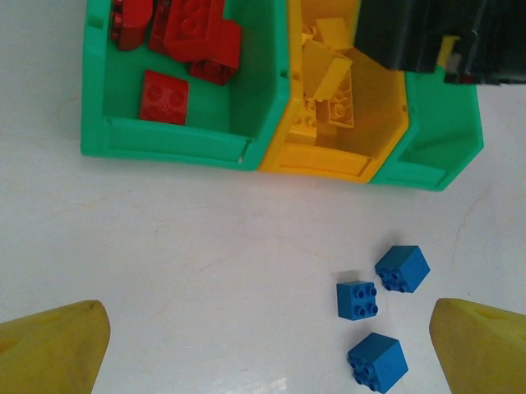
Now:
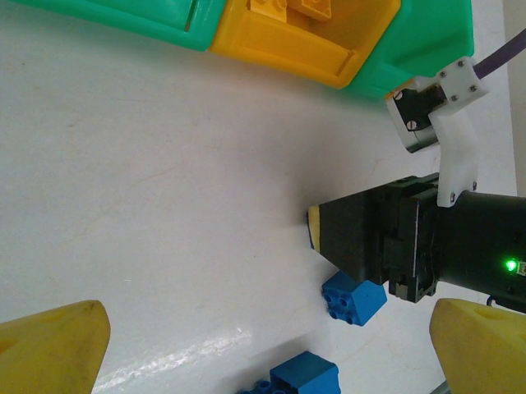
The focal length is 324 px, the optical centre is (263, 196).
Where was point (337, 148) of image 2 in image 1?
[362, 229]
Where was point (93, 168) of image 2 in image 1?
[170, 261]
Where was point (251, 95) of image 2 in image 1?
[288, 193]
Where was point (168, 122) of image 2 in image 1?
[224, 221]
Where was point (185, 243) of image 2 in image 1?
[234, 317]
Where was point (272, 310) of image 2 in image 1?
[303, 375]
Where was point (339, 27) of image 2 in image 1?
[360, 135]
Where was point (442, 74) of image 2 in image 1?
moved
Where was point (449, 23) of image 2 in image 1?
[460, 120]
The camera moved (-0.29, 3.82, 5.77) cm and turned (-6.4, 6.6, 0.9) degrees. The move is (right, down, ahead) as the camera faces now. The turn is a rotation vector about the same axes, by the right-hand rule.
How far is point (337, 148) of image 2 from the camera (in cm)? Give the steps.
In image 1: (362, 229)
Lens distortion: small
Corrected for the turn = (362, 229) rotated by (6.4, -6.6, -0.9) degrees = (322, 191)
Disparity in y = 191 − 148 = 43 px
Pixels from centre = 191 − 196 = -5 px
Depth = (focal length × move down − pixels from centre × move ahead) / disparity = (324 × 3.82 − (-5) × 5.77) / 43 = (1237.68 − (-28.85)) / 43 = 1266.53 / 43 = 29.5 cm
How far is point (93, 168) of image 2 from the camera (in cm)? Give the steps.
In image 1: (170, 261)
Lens distortion: small
Corrected for the turn = (170, 261) rotated by (6.4, -6.6, -0.9) degrees = (131, 228)
Disparity in y = 228 − 168 = 60 px
Pixels from centre = 228 − 196 = 32 px
Depth = (focal length × move down − pixels from centre × move ahead) / disparity = (324 × 3.82 − 32 × 5.77) / 60 = (1237.68 − 184.64) / 60 = 1053.04 / 60 = 17.6 cm
